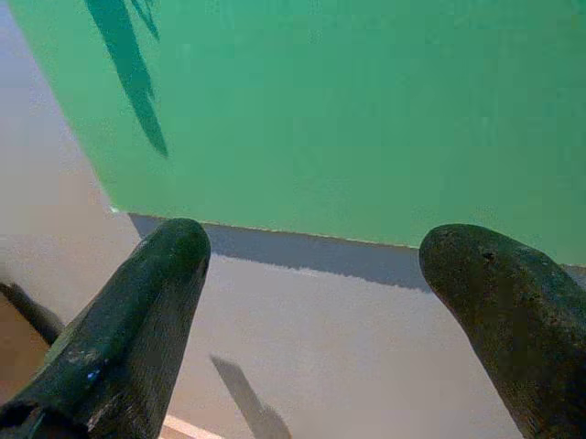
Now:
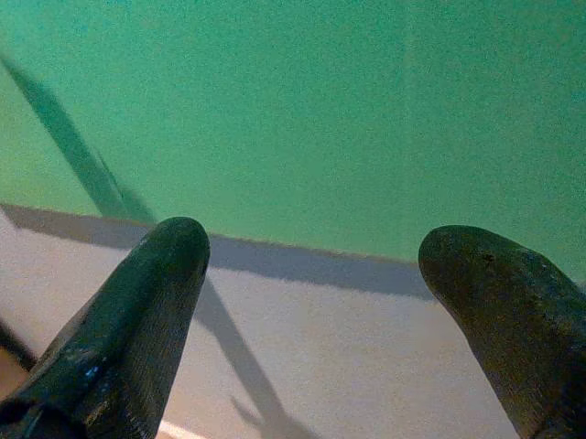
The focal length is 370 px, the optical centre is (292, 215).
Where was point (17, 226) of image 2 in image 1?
hidden
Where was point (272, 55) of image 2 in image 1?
out of view
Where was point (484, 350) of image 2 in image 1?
on the gripper
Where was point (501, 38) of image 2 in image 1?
out of view
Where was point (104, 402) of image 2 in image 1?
on the gripper
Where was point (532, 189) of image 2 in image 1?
out of view
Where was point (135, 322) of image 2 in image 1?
on the gripper
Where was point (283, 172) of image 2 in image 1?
out of view
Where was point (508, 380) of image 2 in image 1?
on the gripper
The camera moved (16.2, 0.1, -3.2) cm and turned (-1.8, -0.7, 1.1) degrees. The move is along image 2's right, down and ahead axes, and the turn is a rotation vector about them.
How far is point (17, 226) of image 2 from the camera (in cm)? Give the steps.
Same point in image 1: hidden, so can't triangulate
Depth by eye ≈ 37.0 cm
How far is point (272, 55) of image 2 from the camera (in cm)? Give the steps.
Same point in image 1: out of view, so can't triangulate
Depth by eye ≈ 13.7 cm
